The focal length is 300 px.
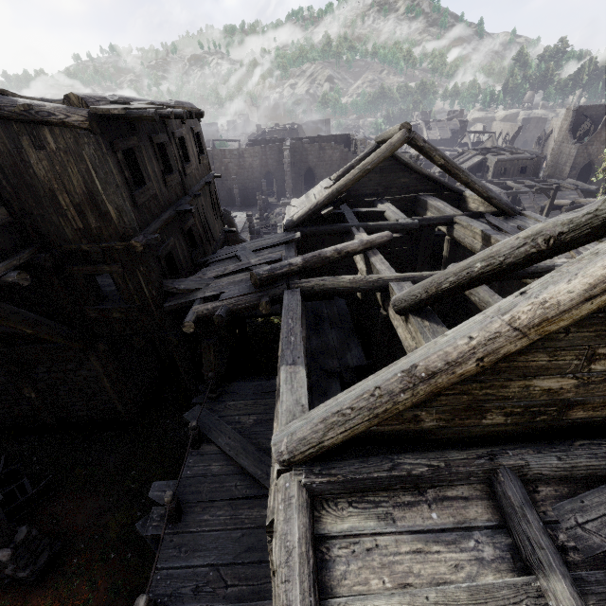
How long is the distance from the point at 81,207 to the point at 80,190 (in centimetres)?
39

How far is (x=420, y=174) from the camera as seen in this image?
14992 mm

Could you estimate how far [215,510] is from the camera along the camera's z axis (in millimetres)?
5902

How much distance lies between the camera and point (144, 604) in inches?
166

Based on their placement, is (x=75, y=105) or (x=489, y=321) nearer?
(x=489, y=321)

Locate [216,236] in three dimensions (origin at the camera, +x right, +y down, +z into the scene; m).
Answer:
(-4.19, -3.23, 14.66)

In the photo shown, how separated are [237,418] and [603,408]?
6.94 metres

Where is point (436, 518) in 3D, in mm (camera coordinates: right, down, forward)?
(1308, 2118, 2979)

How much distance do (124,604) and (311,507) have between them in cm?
642

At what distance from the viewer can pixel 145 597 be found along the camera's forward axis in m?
4.26

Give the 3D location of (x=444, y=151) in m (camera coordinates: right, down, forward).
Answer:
(28.32, -30.41, 60.62)

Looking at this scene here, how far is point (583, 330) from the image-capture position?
2.69m

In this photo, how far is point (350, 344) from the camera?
10.0 meters

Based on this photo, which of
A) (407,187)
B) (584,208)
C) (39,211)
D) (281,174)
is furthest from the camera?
(281,174)

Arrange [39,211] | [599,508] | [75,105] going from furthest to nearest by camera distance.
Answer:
[39,211] > [75,105] > [599,508]

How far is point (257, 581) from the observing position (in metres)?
4.89

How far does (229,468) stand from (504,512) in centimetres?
536

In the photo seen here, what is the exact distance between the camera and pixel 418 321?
5.59 meters

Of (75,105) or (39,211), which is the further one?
(39,211)

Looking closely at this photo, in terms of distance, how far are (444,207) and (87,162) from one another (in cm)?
1231

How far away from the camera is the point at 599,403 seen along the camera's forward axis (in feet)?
10.5

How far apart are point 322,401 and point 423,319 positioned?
382cm

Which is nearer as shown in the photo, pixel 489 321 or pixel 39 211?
pixel 489 321
